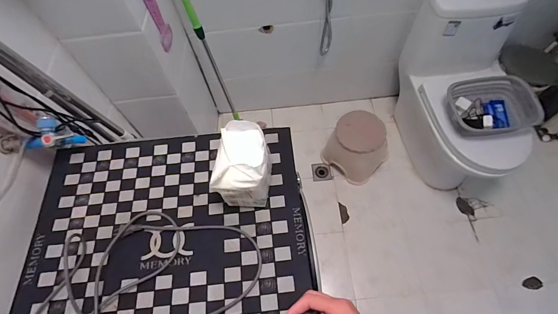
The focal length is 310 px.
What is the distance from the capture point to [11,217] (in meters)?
0.718

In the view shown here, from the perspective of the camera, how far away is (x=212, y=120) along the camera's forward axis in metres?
1.870

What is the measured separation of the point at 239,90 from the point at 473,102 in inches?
46.88

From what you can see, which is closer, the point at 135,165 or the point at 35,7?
the point at 135,165

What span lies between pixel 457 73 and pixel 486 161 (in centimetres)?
47.0

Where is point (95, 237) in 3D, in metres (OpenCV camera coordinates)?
(-0.408, 0.180, 0.685)

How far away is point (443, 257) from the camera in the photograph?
1474 millimetres

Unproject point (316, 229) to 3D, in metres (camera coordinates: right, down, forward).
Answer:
(0.193, 0.371, 1.571)

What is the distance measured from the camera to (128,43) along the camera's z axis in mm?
1033

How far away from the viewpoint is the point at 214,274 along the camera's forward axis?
2.095ft

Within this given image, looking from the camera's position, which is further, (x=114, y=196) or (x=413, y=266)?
(x=413, y=266)

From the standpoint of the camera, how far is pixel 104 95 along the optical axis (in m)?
1.204

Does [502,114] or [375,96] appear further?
[375,96]

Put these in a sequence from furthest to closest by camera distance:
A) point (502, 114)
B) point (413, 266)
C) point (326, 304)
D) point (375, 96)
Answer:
1. point (375, 96)
2. point (413, 266)
3. point (502, 114)
4. point (326, 304)

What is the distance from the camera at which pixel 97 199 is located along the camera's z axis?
73.1 centimetres

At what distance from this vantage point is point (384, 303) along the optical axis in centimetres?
141.9

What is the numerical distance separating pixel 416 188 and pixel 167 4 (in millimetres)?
1511

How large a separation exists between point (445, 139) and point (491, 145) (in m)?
0.170

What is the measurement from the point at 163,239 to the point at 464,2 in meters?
1.426

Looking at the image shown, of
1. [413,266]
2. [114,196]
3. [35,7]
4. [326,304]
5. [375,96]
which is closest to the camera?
[326,304]

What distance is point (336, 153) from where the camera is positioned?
173.5cm

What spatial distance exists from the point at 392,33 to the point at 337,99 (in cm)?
50.7

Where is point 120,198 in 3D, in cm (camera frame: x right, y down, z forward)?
(-37.8, 9.8, 73.3)
